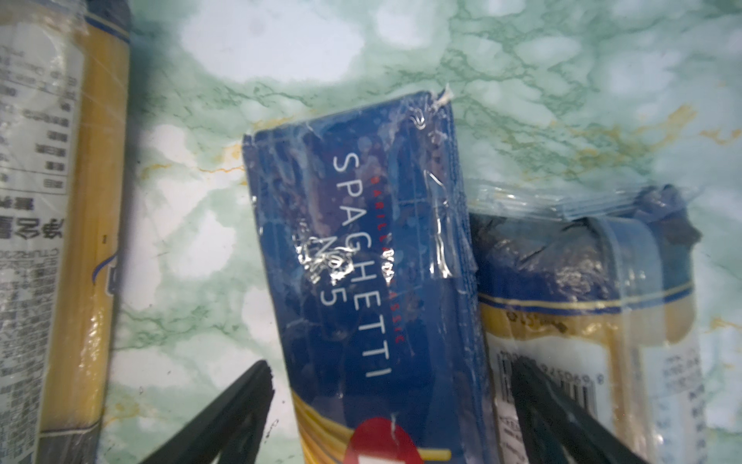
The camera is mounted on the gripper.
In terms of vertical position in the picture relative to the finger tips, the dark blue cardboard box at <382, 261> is further up.
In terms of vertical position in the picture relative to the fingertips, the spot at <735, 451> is further down.
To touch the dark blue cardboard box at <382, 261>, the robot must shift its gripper 1mm left, 40mm up and 9mm forward.
